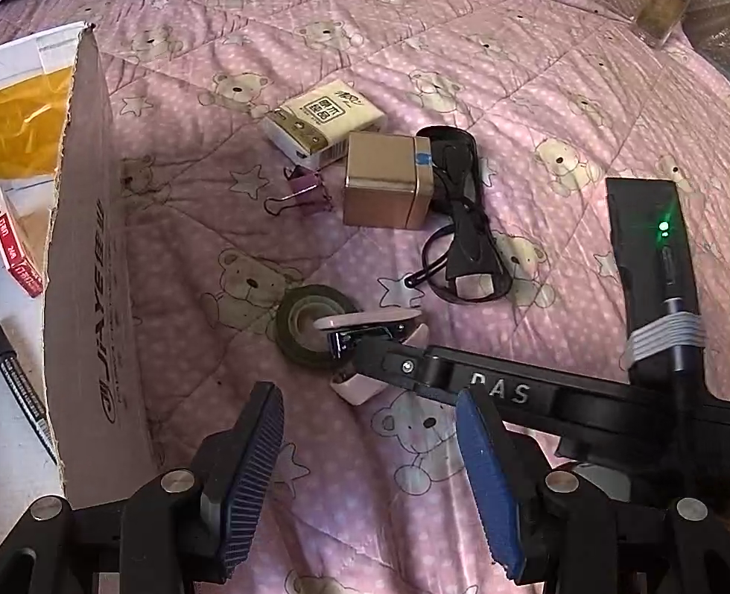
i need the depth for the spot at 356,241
approximately 11.5 inches

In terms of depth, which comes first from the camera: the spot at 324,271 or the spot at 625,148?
the spot at 324,271

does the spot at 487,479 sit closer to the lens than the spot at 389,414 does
yes

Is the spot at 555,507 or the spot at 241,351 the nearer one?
the spot at 555,507

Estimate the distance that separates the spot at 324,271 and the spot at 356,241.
approximately 1.2 inches

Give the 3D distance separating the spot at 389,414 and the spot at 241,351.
approximately 3.4 inches

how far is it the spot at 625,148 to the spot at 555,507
approximately 17.3 inches

